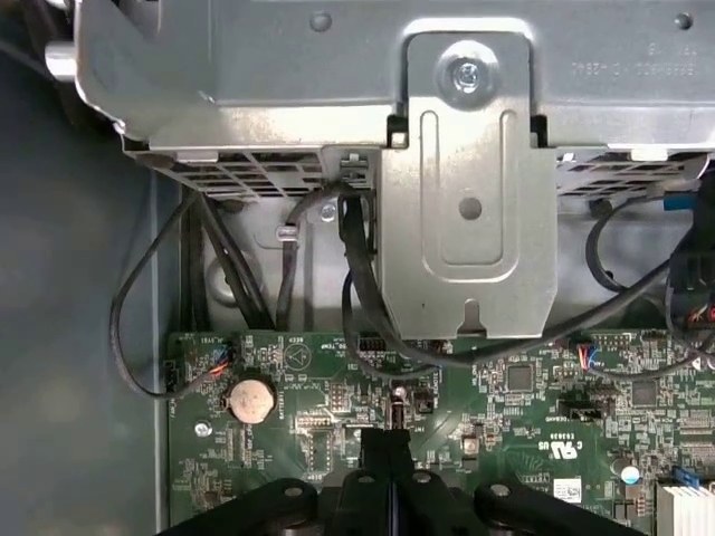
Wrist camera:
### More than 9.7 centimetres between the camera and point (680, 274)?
yes

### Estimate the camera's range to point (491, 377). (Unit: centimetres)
Looks like 20.3 centimetres.

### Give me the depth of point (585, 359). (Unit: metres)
Looks like 0.185 metres.

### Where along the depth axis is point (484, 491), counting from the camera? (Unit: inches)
About 4.1 inches from the camera.

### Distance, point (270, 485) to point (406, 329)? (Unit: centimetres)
Best guess: 5.1 centimetres.

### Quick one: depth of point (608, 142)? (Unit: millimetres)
Estimated at 124 millimetres.

